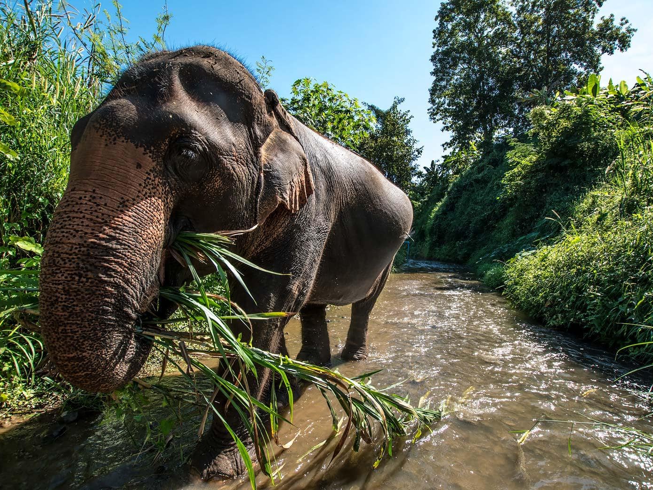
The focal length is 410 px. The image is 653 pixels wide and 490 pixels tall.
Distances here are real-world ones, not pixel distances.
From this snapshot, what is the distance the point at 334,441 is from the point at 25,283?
1.79m

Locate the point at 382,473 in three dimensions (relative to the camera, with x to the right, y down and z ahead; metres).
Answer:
(0.29, 1.19, 2.12)

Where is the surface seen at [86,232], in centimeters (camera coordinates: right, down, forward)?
(-73, -4, 125)

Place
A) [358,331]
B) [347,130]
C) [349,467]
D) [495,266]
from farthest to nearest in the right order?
[495,266]
[347,130]
[358,331]
[349,467]

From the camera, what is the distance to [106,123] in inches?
56.0

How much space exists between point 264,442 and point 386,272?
2.80 m

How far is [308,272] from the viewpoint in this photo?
2.43 m

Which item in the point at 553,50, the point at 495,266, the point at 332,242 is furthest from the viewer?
the point at 553,50

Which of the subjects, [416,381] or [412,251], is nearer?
[416,381]

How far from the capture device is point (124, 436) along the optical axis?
2.30 metres

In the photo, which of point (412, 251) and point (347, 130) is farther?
point (412, 251)

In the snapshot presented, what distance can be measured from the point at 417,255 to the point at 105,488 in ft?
72.6

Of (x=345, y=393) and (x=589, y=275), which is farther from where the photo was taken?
(x=589, y=275)

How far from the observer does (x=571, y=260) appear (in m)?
5.57

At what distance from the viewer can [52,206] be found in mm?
2752

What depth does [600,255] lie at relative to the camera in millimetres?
5031

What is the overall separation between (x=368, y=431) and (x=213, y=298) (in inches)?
51.4

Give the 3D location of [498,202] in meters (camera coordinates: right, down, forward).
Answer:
(6.40, -1.58, 15.01)

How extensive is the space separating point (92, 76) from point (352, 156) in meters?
2.28

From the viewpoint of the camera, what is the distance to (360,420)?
1.94 meters

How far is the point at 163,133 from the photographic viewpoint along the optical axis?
151cm

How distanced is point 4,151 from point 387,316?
15.6 ft

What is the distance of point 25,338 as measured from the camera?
220cm
